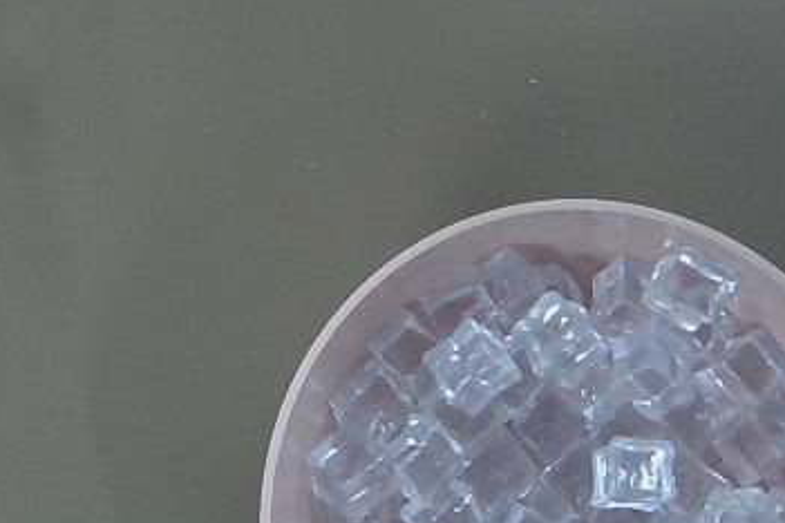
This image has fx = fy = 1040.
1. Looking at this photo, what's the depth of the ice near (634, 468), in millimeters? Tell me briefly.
Relative to the camera, the ice near (634, 468) sits at a depth of 350 millimeters.
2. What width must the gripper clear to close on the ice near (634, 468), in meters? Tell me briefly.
Width-wise, the ice near (634, 468) comes in at 0.026 meters.
